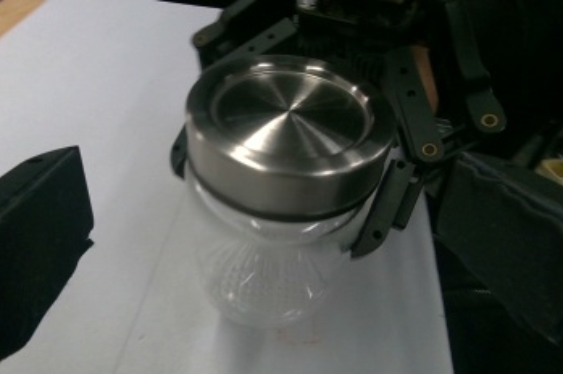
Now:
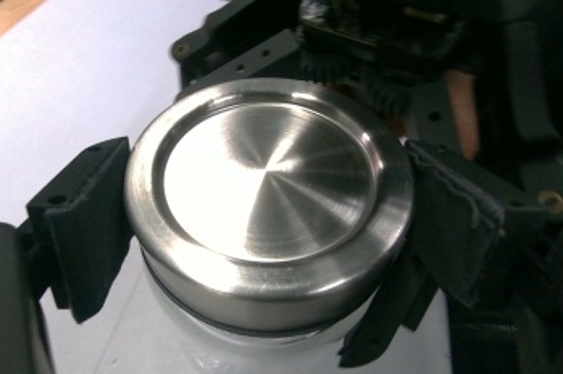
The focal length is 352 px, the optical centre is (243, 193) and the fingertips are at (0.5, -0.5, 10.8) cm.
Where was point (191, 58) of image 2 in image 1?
[208, 46]
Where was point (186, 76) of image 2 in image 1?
[204, 61]
